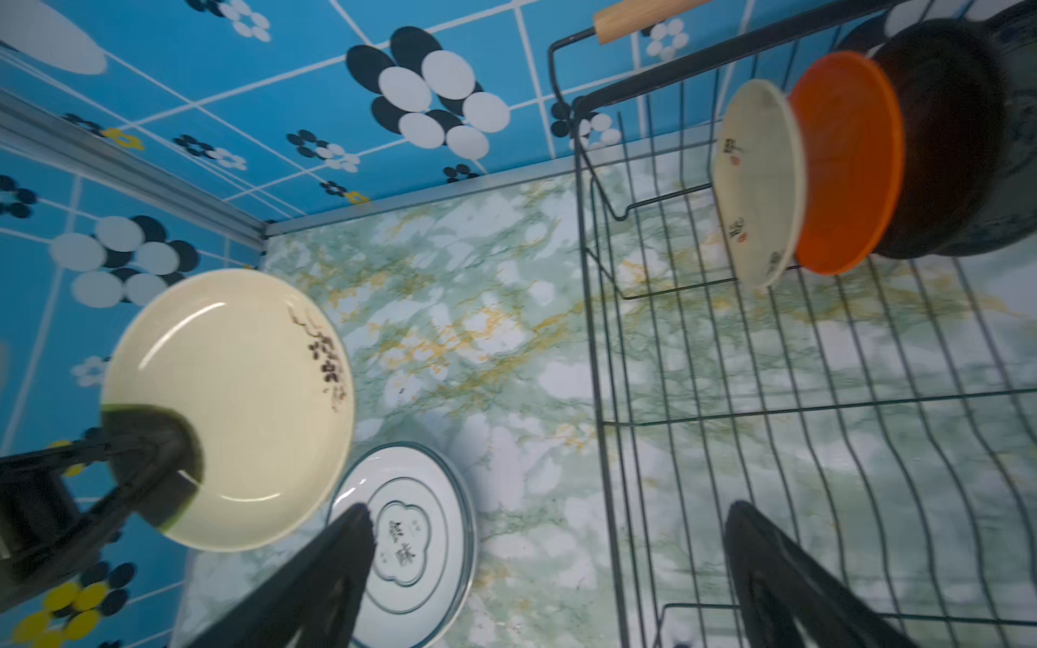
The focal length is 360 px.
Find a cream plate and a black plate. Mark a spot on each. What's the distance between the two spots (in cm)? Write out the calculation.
Cream plate: pixel (228, 354), depth ≈ 22.7 cm
Black plate: pixel (937, 61), depth ≈ 23.5 cm
Difference in the image plane ≈ 48.8 cm
Depth difference = 23.5 − 22.7 = 0.8 cm
Distance = √(difference in the image plane² + depth difference²) = √(48.8² + 0.8²) = 48.8 cm
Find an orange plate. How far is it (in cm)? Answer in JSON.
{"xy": [844, 98], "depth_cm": 25.5}
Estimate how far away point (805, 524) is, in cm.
29.4
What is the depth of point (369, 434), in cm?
44.6
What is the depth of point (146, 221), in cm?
52.7
